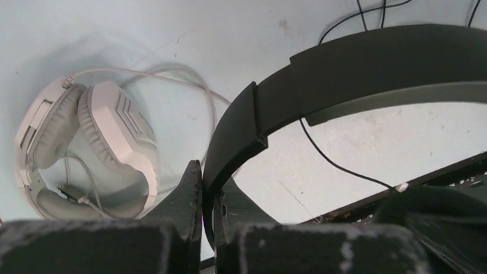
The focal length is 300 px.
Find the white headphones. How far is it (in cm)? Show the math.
Location: (71, 108)
Edges: (15, 148), (156, 145)
Span in pixels = √((156 - 15)² + (148 - 145)²) = 141 px
Actual span ≈ 15.8 cm
Distance from the camera = focal length · actual span / span in pixels = 300 · 15.8 / 141 = 33.6 cm
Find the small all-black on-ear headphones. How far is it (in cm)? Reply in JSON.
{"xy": [421, 63], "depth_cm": 6.7}
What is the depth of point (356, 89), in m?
0.068
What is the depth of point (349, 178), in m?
0.423
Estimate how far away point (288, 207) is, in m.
0.436
